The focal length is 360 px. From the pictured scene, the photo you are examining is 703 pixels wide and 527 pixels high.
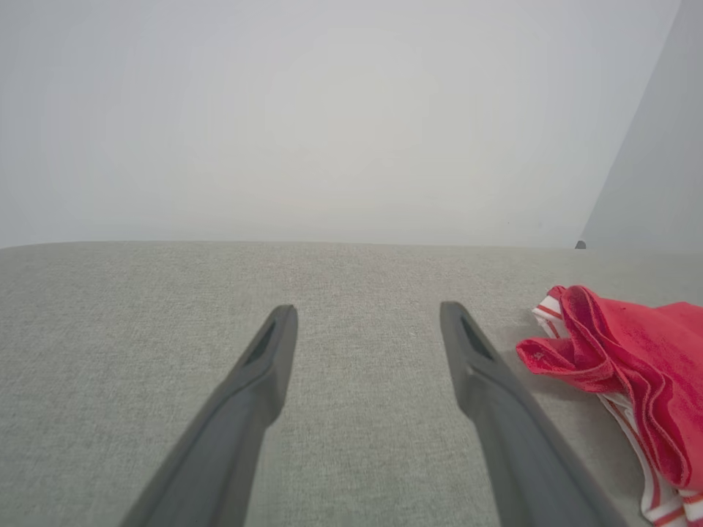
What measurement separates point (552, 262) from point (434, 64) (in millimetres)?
328

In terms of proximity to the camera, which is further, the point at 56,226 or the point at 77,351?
the point at 56,226

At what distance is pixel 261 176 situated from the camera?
566 millimetres

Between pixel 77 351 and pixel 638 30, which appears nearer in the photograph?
pixel 77 351

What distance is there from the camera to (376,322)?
28.3 centimetres

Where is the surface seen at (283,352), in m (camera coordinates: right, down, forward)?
(-0.016, 0.021, 0.089)

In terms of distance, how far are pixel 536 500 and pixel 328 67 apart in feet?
1.787

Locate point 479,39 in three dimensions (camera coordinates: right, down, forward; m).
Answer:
(0.183, -0.324, 0.490)

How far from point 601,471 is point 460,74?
0.517 metres

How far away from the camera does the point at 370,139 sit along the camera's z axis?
55.6cm

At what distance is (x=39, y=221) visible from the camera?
56.1 cm

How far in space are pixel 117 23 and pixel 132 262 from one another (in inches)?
12.66

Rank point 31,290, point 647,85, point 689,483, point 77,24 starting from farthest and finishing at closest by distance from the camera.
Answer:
point 647,85, point 77,24, point 31,290, point 689,483

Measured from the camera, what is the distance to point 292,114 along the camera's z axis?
20.64 inches

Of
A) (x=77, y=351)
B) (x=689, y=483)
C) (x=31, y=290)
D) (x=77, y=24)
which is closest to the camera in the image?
(x=689, y=483)

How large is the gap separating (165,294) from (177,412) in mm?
126

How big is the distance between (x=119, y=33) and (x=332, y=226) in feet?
1.274

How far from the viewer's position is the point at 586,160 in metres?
0.613

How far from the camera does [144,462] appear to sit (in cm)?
19.0

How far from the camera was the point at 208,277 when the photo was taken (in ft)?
1.109

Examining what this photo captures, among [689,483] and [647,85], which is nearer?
[689,483]

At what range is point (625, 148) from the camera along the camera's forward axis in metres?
0.610

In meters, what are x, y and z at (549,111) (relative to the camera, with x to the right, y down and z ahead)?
(0.326, -0.251, 0.559)
